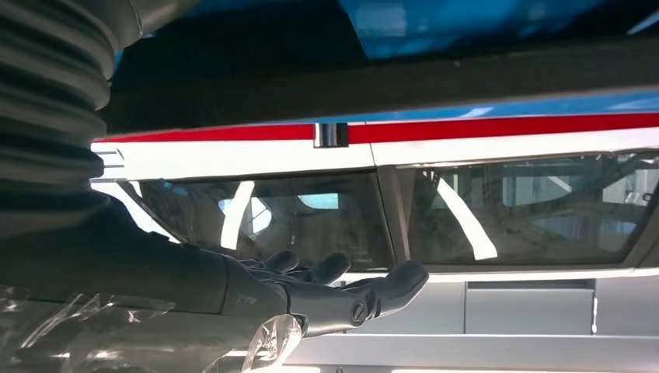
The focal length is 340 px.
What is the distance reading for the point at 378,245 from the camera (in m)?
0.947

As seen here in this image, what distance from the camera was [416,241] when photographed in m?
0.938

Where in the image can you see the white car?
(506, 218)
